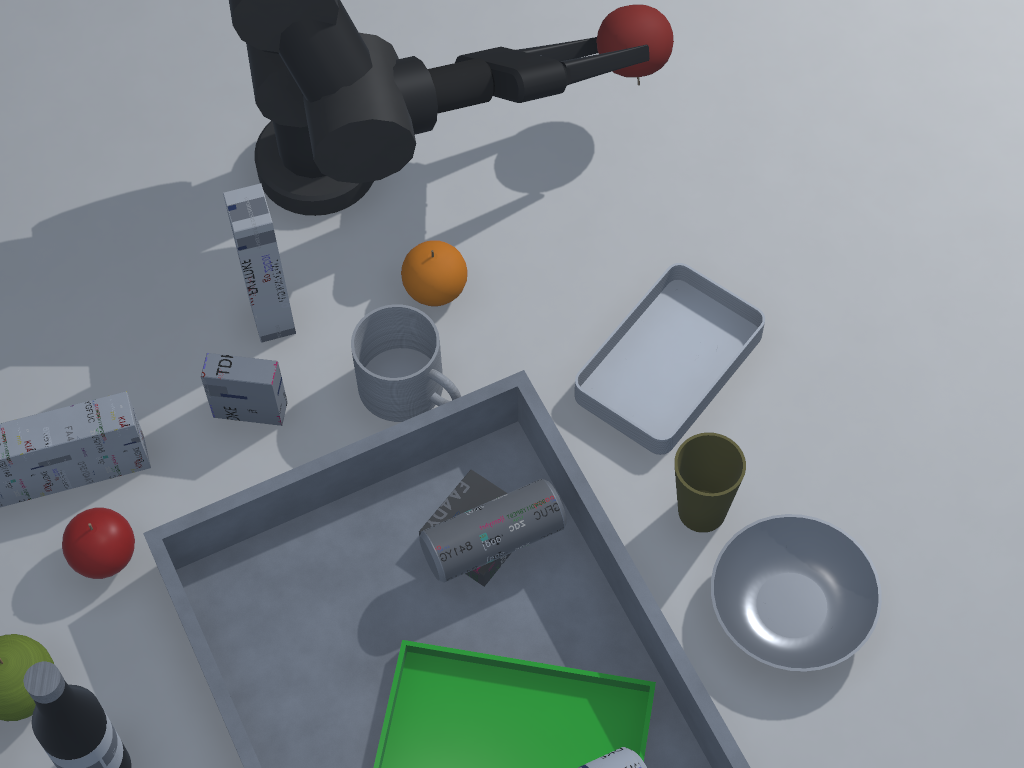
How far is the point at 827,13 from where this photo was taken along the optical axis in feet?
7.171

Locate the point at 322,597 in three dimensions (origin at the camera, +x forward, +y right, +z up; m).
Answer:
(1.829, -0.183, -0.206)

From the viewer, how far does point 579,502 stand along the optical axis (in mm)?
1811

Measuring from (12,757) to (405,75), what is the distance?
74.8 centimetres

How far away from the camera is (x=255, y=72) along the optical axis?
1876mm

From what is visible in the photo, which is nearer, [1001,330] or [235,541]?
[235,541]

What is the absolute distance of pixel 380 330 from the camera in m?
1.926

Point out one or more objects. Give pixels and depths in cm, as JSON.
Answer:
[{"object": "tray", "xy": [669, 358], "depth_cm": 195.7}, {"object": "mug", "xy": [398, 355], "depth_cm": 196.1}]

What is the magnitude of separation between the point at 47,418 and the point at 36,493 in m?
0.094

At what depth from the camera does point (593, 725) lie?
1759 mm

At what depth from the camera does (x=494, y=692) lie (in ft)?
5.826

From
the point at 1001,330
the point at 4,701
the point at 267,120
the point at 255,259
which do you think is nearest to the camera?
the point at 4,701

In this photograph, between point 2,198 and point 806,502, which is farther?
point 2,198

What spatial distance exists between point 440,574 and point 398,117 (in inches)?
17.32

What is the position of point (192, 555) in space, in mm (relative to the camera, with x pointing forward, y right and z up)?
(1836, -310, -166)

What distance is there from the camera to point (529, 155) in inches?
82.31

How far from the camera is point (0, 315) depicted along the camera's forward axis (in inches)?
78.57

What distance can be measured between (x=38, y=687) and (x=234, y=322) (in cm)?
55.0
